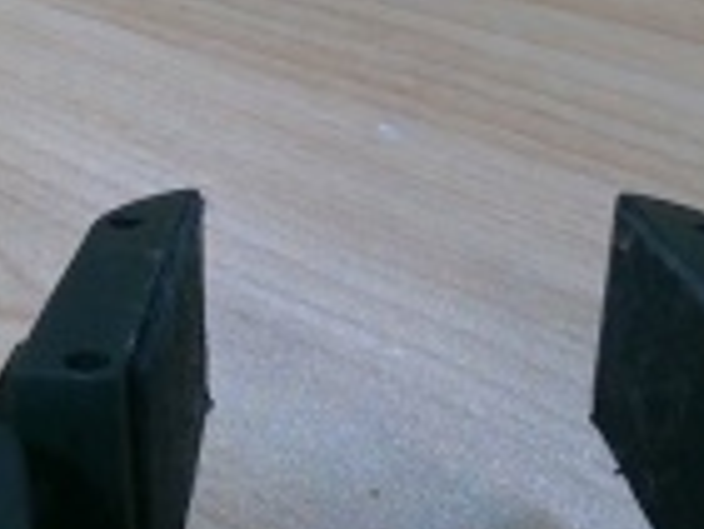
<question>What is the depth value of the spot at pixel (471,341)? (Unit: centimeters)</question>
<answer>13.4 cm</answer>
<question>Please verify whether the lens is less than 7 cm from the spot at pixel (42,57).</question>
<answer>nope</answer>
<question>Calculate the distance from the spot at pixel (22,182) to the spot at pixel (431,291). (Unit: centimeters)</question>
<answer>6.0 cm</answer>
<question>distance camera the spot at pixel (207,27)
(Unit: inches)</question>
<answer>6.6 in</answer>
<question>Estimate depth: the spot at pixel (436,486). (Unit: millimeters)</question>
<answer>123 mm</answer>
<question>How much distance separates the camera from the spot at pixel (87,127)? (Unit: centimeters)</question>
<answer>15.6 cm</answer>
